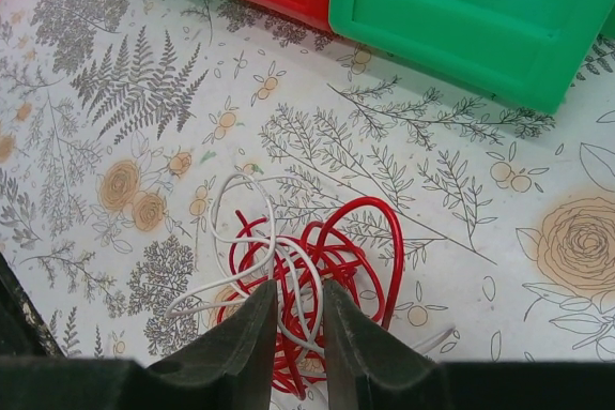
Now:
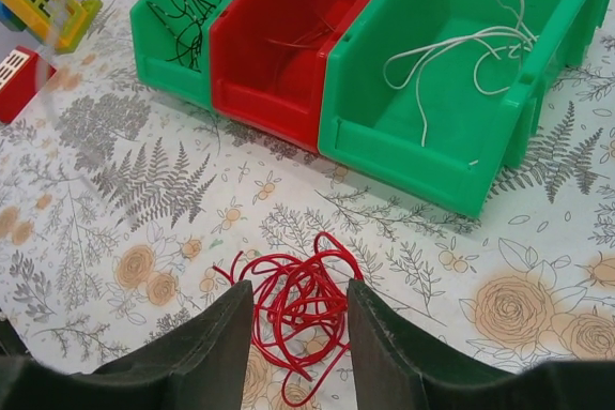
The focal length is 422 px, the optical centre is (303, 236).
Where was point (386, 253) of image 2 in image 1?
[419, 165]
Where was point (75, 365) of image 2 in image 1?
[63, 297]
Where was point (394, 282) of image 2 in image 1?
[427, 204]
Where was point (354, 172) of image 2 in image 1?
[379, 58]
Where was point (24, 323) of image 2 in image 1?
[11, 250]
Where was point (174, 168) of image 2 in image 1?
[160, 64]
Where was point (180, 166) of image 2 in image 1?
[166, 61]
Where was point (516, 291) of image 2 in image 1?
[600, 219]
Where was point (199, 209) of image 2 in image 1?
[188, 114]
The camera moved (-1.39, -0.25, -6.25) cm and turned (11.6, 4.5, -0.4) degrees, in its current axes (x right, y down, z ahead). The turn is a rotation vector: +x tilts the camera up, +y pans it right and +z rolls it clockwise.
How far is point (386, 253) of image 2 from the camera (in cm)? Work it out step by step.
In image 1: (419, 165)
Lens distortion: small
With the camera's turn undone = (419, 165) rotated by (-11.6, -4.5, 0.4) degrees = (383, 252)
Shift in x = 383 - 386 = -3 px, too small to triangulate
Depth ≈ 28.0 cm
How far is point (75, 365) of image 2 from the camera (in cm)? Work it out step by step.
In image 1: (63, 297)
Lens distortion: small
With the camera's turn undone = (63, 297) rotated by (-11.6, -4.5, 0.4) degrees = (2, 392)
Shift in x = 2 - 75 = -73 px
Pixels from centre = 2 - 303 = -301 px
Depth = (focal length × move right - pixels from centre × move ahead) / shift = (422 × (-1.39) - (-301) × (-6.25)) / (-73) = (-586.58 - 1881.25) / (-73) = -2467.83 / (-73) = 33.8 cm
